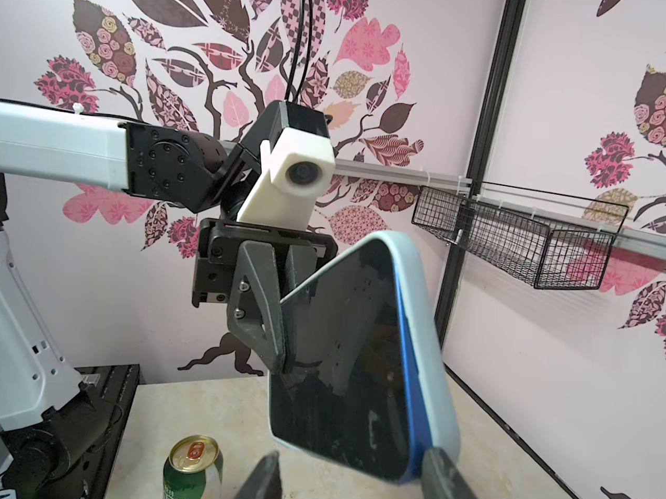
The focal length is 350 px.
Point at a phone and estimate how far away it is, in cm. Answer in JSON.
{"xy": [360, 401], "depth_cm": 11.7}
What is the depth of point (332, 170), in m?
0.215
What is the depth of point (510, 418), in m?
0.772
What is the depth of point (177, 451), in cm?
41.4
